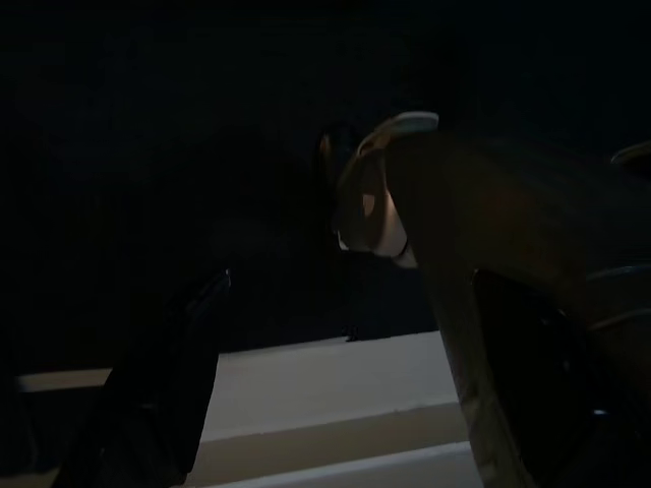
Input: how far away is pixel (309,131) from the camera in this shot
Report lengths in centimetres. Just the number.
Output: 57.5
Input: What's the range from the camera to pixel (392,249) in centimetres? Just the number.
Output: 29.0
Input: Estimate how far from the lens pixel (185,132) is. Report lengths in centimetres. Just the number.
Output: 55.4
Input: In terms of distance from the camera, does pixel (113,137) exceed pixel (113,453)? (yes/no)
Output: yes
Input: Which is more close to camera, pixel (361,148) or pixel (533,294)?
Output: pixel (533,294)
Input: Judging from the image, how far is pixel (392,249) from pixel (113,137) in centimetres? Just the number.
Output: 43.3
